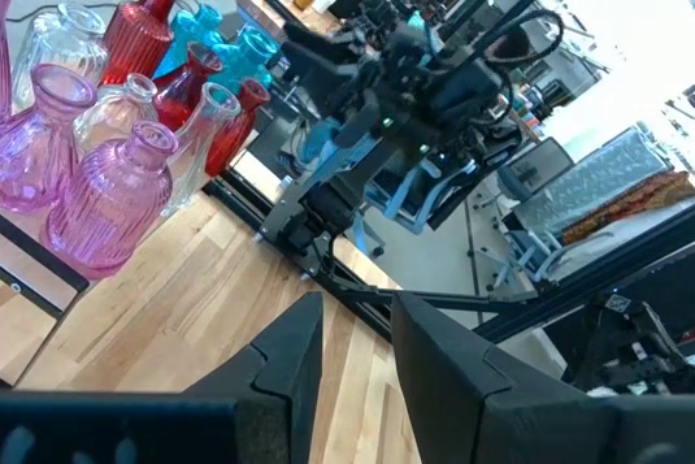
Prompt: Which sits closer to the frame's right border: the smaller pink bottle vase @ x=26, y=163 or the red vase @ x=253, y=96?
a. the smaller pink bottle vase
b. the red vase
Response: b. the red vase

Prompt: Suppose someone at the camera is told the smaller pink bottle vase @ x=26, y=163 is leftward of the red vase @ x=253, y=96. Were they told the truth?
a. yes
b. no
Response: a. yes

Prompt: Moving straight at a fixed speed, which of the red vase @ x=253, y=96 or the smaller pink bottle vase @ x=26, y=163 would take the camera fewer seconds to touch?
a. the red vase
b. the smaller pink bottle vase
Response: b. the smaller pink bottle vase

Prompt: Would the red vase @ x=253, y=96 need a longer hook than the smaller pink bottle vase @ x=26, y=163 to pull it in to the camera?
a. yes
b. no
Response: a. yes

